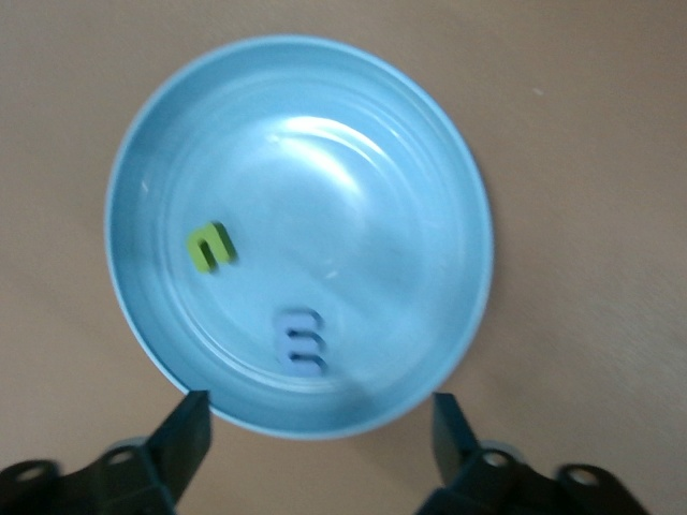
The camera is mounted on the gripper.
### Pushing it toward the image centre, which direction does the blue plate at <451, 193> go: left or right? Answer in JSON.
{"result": "left"}

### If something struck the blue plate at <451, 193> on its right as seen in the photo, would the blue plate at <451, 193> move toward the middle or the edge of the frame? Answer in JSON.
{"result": "the middle"}

